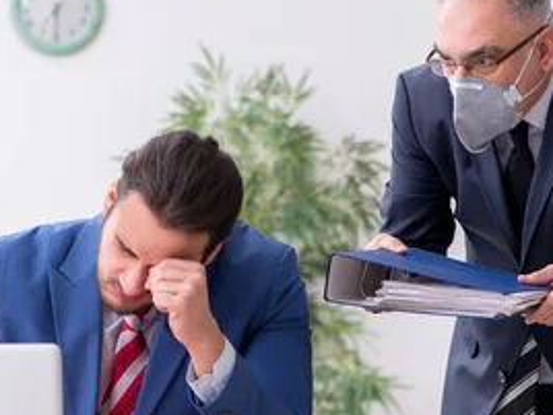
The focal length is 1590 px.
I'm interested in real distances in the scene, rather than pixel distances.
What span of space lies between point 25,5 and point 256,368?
3501 millimetres

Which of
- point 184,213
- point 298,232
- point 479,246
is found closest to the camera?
point 184,213

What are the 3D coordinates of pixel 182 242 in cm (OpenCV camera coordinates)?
(-14, 5, 243)

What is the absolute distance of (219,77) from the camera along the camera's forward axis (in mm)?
5836

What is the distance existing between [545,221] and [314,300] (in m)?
2.98

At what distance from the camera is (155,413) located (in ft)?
8.58

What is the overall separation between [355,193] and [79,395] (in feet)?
10.6

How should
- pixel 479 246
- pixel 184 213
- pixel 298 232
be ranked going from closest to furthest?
pixel 184 213, pixel 479 246, pixel 298 232

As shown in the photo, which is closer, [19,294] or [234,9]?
[19,294]

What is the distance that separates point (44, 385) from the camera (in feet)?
6.84

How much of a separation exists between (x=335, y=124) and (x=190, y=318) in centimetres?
359

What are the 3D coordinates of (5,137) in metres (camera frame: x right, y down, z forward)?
(-1.01, -0.26, 5.87)

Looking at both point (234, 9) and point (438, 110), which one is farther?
point (234, 9)

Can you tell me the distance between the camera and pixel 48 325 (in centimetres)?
265

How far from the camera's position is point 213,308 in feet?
8.82

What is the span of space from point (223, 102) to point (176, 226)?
3.40 metres

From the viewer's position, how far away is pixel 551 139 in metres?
2.67

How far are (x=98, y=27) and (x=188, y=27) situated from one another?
0.34 meters

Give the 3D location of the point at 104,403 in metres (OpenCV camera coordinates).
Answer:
(-0.29, 0.33, 2.63)

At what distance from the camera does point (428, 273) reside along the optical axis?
237 cm

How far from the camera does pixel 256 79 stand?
19.1ft

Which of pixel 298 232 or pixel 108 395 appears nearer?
pixel 108 395

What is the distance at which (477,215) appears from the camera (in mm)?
2770
